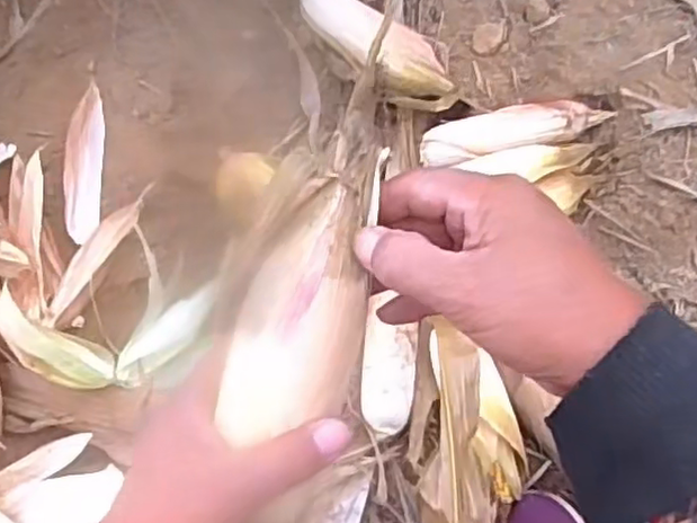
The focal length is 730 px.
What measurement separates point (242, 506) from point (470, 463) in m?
0.32

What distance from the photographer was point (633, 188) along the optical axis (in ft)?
2.70

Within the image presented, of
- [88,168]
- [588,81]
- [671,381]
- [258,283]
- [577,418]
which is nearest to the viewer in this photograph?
[671,381]

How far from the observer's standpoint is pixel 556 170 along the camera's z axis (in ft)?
2.67

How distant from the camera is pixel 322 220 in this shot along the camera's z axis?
0.31m

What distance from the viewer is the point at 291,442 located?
31.9 cm

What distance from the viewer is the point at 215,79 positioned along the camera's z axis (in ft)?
2.82

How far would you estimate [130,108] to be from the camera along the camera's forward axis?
2.776ft

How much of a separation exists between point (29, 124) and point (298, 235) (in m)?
0.66

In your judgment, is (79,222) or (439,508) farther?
(79,222)

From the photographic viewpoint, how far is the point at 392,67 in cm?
86.8

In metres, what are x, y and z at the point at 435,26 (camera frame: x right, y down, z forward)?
(0.112, -0.305, 0.955)

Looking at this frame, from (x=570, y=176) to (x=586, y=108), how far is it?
3.75 inches

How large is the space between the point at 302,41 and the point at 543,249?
0.73 metres

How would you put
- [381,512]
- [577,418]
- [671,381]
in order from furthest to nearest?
[381,512] > [577,418] > [671,381]

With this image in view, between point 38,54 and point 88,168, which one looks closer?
point 88,168

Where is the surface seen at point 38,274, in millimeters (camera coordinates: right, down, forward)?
(-309, 13, 715)

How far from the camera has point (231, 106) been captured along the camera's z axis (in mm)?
858

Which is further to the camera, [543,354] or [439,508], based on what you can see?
[439,508]

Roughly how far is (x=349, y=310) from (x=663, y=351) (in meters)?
0.12

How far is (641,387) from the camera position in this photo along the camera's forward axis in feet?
0.83

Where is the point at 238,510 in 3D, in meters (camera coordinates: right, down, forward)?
(-0.048, 0.108, 0.313)

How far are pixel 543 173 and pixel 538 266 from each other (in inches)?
22.57
